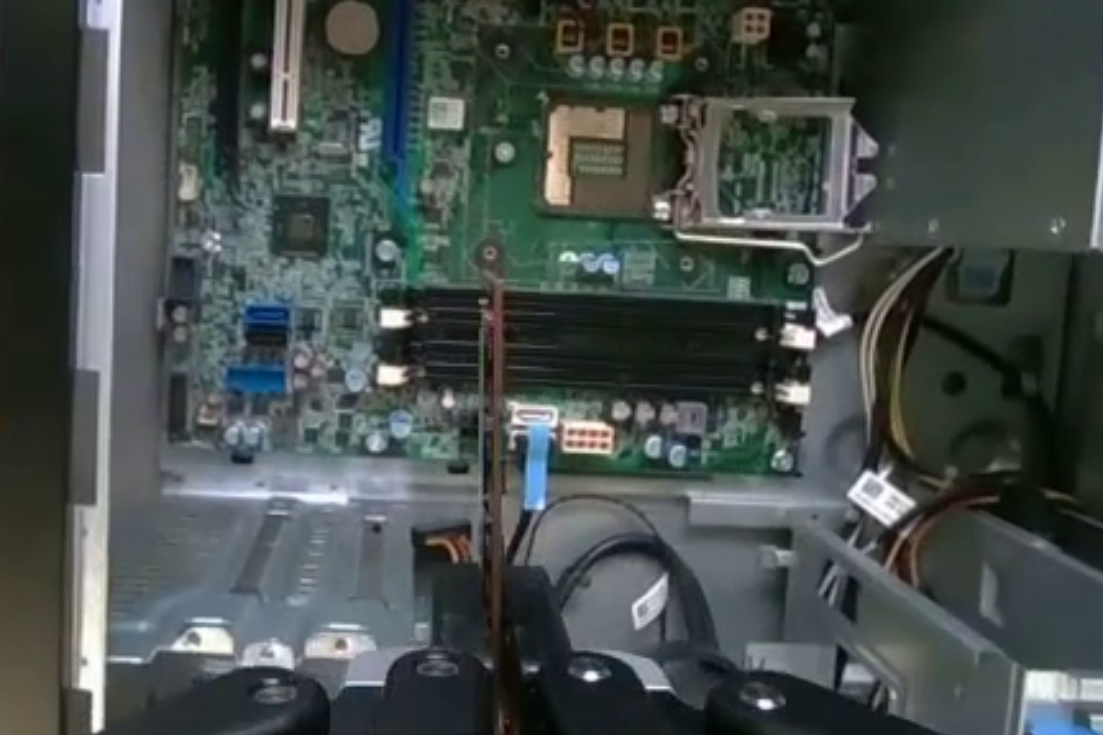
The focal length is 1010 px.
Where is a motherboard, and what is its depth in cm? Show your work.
Position in the image: (546, 80)
Edges: (177, 125), (852, 156)
Apparent size = sqrt((852 - 177)^2 + (156 - 125)^2) = 676 px
Actual size ≈ 24.4 cm
Depth = focal length * actual size / apparent size = 1010 * 24.4 / 676 = 36.5 cm
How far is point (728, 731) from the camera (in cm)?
10.2
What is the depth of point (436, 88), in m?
0.376
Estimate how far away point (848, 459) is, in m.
0.402
